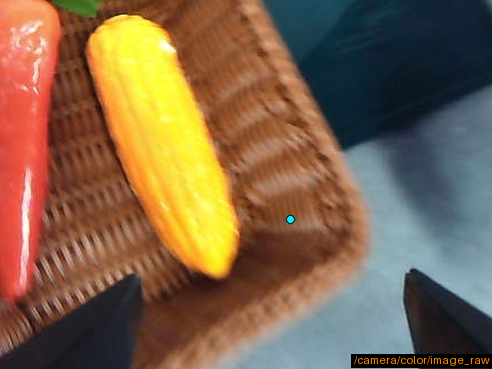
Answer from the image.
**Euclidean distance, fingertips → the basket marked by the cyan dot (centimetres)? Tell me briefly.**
16.6 cm in a straight line.

